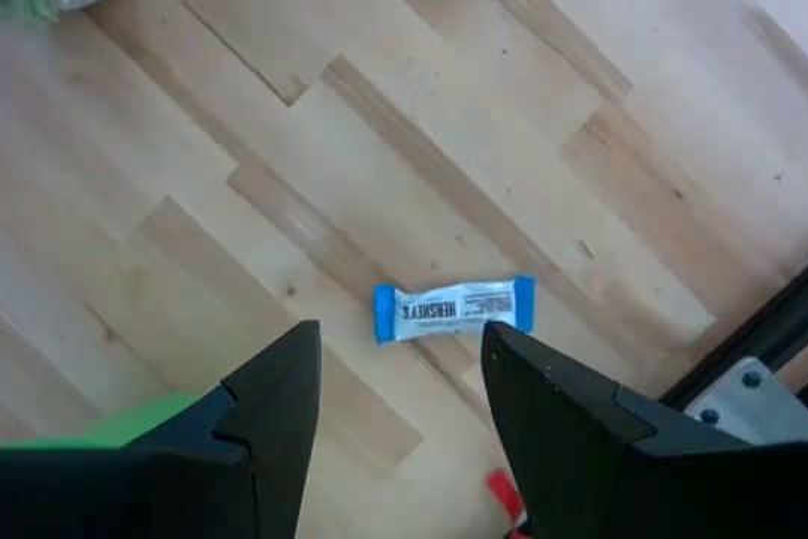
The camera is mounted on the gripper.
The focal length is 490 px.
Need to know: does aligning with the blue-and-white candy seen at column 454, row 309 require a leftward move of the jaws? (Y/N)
N
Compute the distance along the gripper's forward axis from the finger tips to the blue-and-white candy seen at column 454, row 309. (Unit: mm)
About 158 millimeters
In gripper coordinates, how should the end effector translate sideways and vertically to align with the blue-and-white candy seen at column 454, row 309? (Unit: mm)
Right: 38 millimeters / down: 65 millimeters
